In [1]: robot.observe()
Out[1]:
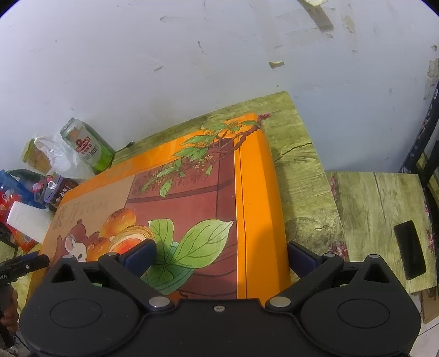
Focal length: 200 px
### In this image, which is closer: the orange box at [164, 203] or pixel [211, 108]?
The orange box at [164, 203]

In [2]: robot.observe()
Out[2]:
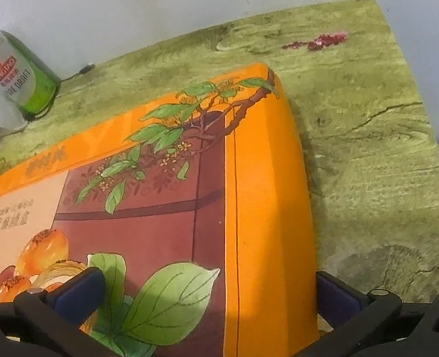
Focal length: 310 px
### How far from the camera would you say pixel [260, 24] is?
Approximately 340 mm

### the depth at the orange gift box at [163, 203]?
Approximately 151 mm

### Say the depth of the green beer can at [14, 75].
Approximately 371 mm

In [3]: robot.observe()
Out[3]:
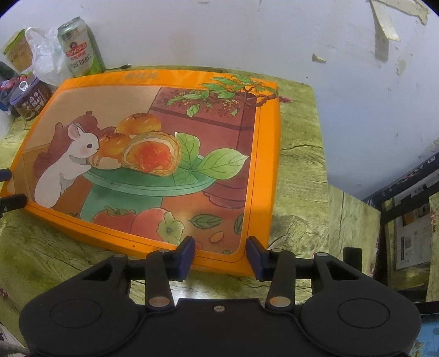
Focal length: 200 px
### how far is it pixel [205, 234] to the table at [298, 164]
Approximately 184 mm

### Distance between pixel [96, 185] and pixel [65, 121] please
Approximately 126 mm

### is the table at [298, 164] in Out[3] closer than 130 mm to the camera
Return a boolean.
False

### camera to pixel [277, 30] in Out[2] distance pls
Approximately 325 mm

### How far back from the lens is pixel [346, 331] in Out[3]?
Approximately 38 mm

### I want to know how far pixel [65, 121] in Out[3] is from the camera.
Approximately 198 mm

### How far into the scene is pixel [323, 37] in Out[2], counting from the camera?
Approximately 296 mm

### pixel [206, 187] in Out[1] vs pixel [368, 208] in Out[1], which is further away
Pixel [368, 208] in Out[1]

